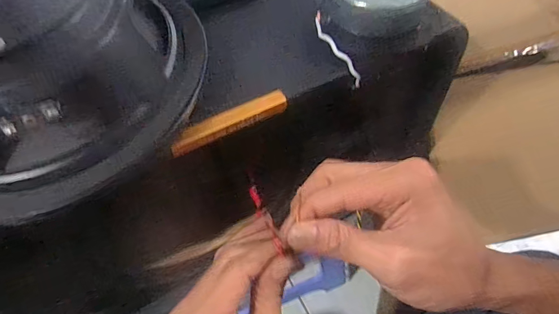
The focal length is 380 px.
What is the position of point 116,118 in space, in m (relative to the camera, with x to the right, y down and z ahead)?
(-0.093, -0.022, 0.219)

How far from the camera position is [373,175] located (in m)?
0.215

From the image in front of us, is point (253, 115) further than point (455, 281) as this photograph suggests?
Yes

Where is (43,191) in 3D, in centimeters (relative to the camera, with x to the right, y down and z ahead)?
(-13.2, 1.9, 21.5)

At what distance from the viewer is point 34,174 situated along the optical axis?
0.214m

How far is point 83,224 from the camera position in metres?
0.368

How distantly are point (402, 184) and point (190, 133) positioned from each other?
0.129 m

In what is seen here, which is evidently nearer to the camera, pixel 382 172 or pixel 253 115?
pixel 382 172

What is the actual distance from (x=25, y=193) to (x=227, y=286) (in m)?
0.123

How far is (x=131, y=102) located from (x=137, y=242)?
0.221m

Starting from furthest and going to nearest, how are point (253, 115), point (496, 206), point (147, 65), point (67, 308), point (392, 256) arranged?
point (496, 206)
point (67, 308)
point (253, 115)
point (147, 65)
point (392, 256)

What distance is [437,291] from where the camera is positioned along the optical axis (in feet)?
0.672

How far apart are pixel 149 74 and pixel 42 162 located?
3.04 inches

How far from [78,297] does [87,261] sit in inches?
1.31

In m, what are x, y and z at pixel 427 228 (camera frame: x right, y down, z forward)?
(0.079, 0.038, 0.204)

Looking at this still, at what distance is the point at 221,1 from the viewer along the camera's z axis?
1.027 feet

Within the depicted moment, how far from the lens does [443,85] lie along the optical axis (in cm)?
36.2

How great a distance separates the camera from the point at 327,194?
213 millimetres

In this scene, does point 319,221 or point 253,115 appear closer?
point 319,221

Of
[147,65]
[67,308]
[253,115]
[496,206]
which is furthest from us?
[496,206]

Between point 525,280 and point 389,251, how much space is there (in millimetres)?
99

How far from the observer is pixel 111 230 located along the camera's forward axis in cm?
38.0

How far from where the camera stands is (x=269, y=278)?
0.224 metres
